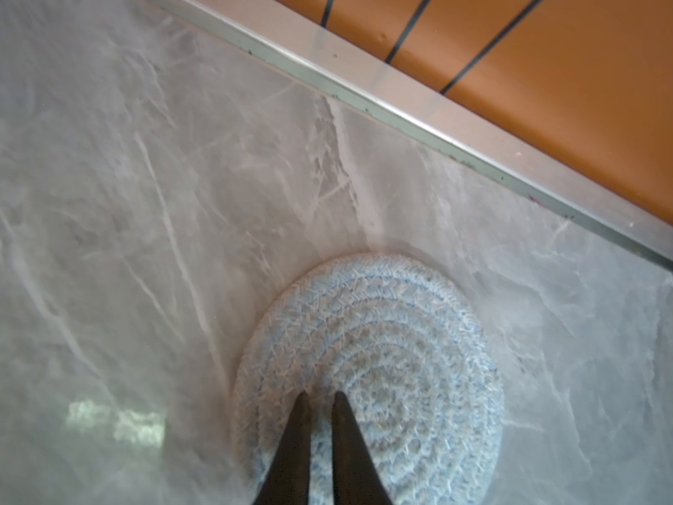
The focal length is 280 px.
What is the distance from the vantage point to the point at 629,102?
0.453ft

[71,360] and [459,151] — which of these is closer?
[71,360]

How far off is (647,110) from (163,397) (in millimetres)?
234

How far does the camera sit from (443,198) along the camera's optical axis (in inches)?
5.10

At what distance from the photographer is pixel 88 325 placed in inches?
3.39

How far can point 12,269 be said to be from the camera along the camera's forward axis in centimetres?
8.1

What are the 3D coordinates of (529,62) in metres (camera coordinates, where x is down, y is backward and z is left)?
(-0.081, -0.133, -0.088)

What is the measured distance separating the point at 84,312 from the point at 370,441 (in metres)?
0.105

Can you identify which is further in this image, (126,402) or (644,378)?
(644,378)

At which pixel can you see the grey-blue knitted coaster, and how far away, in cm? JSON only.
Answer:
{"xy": [401, 349], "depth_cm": 10.9}

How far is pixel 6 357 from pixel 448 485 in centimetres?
15.4

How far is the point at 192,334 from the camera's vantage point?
0.095 meters

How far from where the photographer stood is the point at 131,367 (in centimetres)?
8.9

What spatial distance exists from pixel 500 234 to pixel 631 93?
82 millimetres

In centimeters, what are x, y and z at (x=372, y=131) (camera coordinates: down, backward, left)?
(-4.9, -12.1, -1.5)

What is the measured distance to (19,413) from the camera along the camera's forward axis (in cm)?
8.0

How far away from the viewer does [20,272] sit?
0.269 feet

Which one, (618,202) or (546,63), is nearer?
(546,63)
